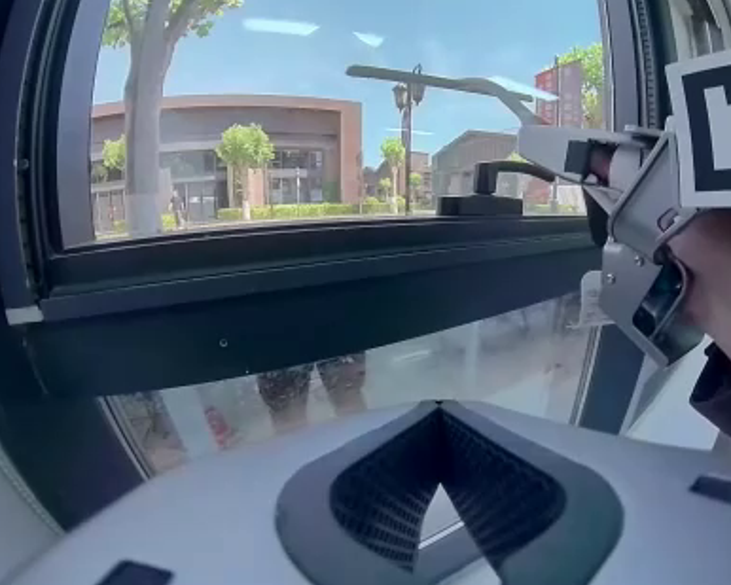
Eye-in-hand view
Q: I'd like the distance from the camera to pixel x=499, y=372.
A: Depth: 437 millimetres.
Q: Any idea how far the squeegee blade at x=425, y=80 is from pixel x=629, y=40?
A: My estimate is 503 millimetres.
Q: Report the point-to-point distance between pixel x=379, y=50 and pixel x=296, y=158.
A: Roughly 144 millimetres in a straight line.
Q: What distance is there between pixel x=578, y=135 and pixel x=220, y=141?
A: Estimated: 273 millimetres.
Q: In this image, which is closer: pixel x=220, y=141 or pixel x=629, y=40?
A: Closer: pixel x=220, y=141
